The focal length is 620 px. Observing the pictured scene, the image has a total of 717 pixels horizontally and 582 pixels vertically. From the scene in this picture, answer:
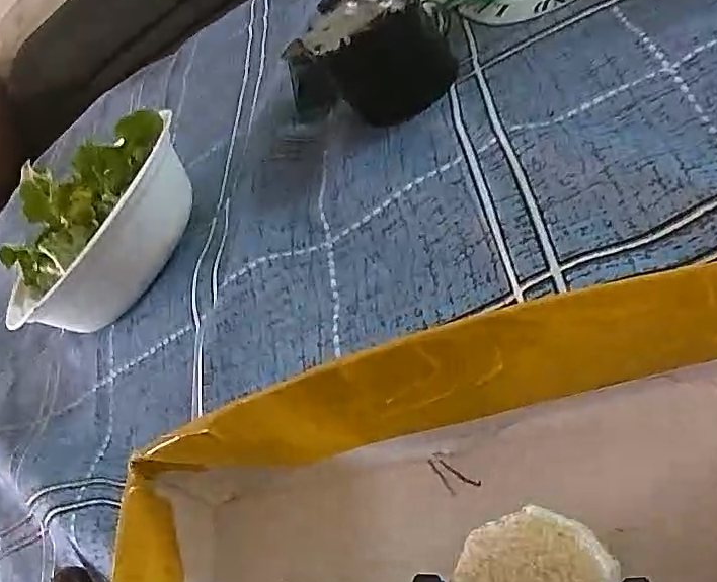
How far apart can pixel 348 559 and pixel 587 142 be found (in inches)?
6.46

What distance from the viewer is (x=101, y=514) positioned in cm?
25.3

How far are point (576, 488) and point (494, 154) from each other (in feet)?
0.456

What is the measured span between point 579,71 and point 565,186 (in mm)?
67

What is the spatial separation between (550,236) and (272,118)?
217 millimetres

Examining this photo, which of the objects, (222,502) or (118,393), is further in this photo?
(118,393)

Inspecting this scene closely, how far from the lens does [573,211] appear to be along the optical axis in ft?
0.658

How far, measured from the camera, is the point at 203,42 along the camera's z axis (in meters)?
0.551

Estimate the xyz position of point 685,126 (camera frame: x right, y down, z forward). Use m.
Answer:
(0.107, -0.063, 0.191)

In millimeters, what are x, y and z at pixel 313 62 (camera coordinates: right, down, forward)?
(-26, -107, 278)

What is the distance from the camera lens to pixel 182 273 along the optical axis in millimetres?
329

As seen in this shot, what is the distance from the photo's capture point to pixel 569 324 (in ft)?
0.446

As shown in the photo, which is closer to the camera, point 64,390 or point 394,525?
point 394,525

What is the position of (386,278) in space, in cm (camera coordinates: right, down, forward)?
(1.0, -0.5, 23.7)

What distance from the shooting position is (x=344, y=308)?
24.2 cm

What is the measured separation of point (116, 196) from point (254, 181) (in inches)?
3.18

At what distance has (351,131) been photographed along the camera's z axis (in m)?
0.310

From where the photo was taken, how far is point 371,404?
171 mm

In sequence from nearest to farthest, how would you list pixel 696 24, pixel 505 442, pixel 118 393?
1. pixel 505 442
2. pixel 696 24
3. pixel 118 393

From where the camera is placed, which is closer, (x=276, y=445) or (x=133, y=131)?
(x=276, y=445)

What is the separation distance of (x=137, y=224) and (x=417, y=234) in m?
0.157

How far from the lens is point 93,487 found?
275 mm

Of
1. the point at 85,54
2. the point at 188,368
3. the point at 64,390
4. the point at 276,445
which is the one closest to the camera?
the point at 276,445
